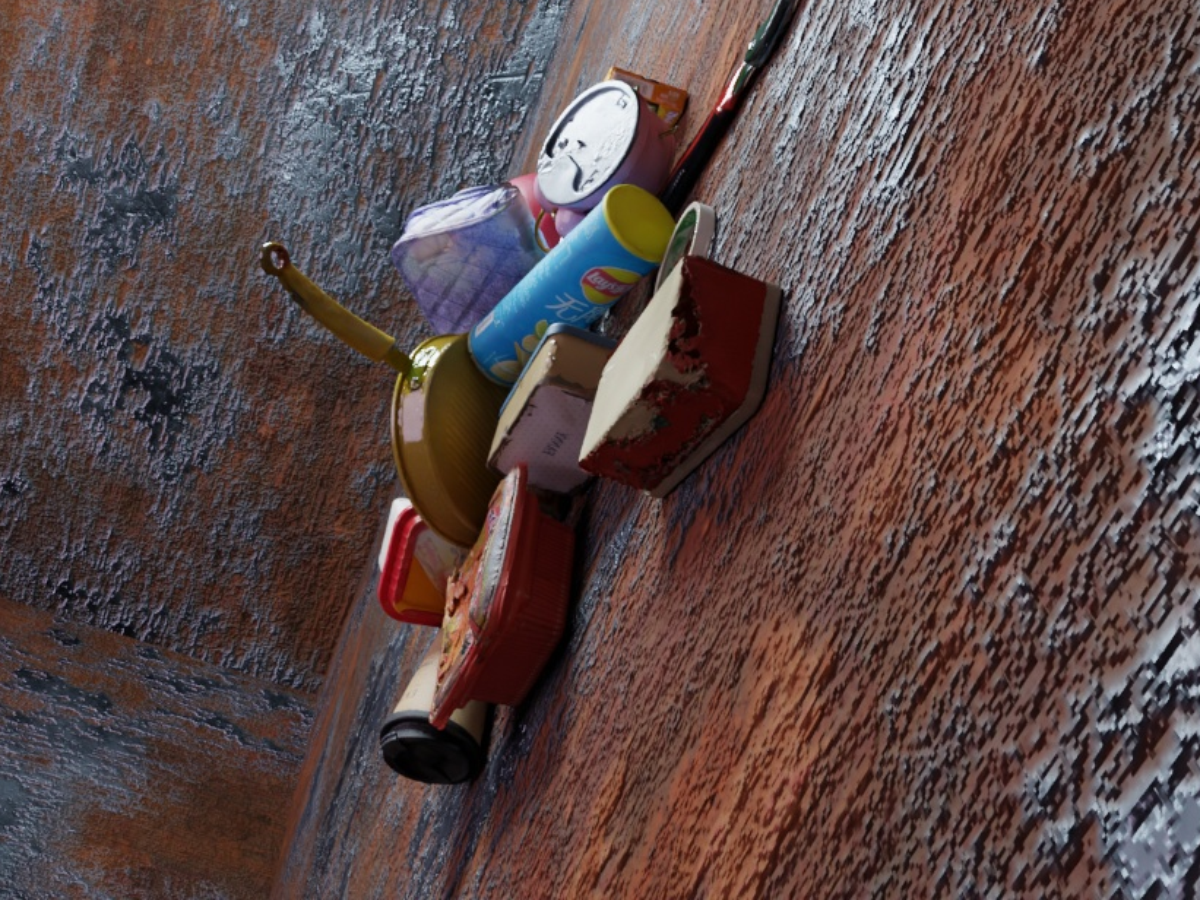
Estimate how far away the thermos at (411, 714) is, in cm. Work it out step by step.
Edge pixels: (439, 634), (439, 784)
Actual size parallel to the image plane: about 13.4 cm
Apparent size = 784 - 634 = 150 px
Focal length: about 1340 px
Depth = focal length * actual size / apparent size = 1340 * 13.4 / 150 = 119.7 cm
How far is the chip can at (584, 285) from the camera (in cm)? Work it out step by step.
Edge pixels: (660, 201), (487, 376)
Actual size parallel to the image plane: about 20.6 cm
Apparent size = sqrt((660 - 487)^2 + (376 - 201)^2) = 246 px
Depth = focal length * actual size / apparent size = 1340 * 20.6 / 246 = 112.2 cm
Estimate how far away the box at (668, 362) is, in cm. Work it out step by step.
Edge pixels: (728, 267), (638, 490)
Actual size parallel to the image plane: about 14.4 cm
Apparent size = sqrt((728 - 638)^2 + (490 - 267)^2) = 240 px
Depth = focal length * actual size / apparent size = 1340 * 14.4 / 240 = 80.4 cm
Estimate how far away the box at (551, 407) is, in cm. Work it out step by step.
Edge pixels: (571, 325), (532, 485)
Actual size parallel to the image plane: about 12.9 cm
Apparent size = sqrt((571 - 532)^2 + (485 - 325)^2) = 165 px
Depth = focal length * actual size / apparent size = 1340 * 12.9 / 165 = 104.8 cm
